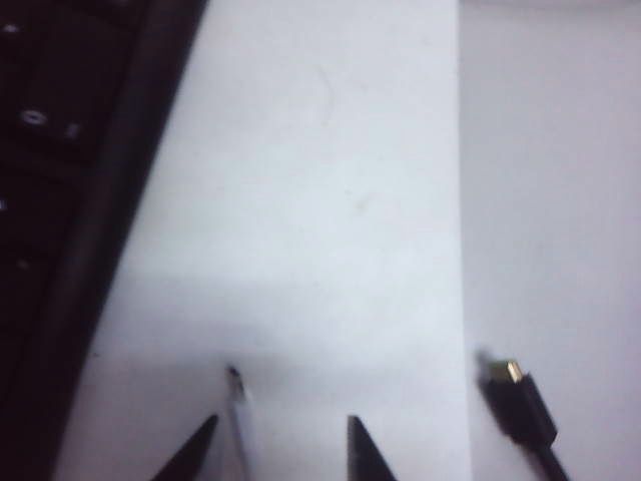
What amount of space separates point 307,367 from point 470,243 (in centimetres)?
10.6

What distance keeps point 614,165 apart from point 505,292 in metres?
0.091

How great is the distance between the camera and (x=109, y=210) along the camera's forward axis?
12.6cm

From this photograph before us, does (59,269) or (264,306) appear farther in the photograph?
(264,306)

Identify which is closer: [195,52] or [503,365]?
[195,52]

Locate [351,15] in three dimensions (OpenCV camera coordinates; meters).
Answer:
(0.007, -0.077, 0.155)

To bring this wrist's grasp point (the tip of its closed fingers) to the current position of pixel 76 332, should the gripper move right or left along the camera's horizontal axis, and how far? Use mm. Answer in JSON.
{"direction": "left", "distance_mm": 59}

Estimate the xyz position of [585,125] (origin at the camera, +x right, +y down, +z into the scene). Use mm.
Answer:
(129, -58, 231)

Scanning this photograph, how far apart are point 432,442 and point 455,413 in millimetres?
12

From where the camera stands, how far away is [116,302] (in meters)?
0.134

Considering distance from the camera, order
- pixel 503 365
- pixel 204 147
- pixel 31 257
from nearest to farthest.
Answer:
1. pixel 31 257
2. pixel 204 147
3. pixel 503 365

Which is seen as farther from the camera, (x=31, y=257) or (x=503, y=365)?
(x=503, y=365)

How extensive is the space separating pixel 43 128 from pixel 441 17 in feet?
0.434

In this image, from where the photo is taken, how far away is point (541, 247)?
222mm

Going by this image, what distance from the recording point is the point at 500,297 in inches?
8.45

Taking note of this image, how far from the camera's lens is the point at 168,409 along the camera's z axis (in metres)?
0.135

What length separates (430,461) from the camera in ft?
0.502

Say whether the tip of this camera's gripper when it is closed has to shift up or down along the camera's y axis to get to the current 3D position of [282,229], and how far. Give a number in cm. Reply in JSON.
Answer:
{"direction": "up", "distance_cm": 4.2}

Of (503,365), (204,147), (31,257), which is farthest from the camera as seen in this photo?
(503,365)

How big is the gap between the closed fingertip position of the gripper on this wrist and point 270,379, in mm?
49

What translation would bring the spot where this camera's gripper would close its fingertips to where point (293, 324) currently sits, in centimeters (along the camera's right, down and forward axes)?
(-0.2, -1.2, 5.0)

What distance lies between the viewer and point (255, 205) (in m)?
0.144

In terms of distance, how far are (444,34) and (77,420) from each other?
0.171 m

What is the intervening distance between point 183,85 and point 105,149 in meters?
0.034

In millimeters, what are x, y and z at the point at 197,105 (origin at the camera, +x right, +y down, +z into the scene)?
(-41, -42, 142)

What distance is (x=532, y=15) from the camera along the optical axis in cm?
22.5

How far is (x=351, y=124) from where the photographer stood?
0.153m
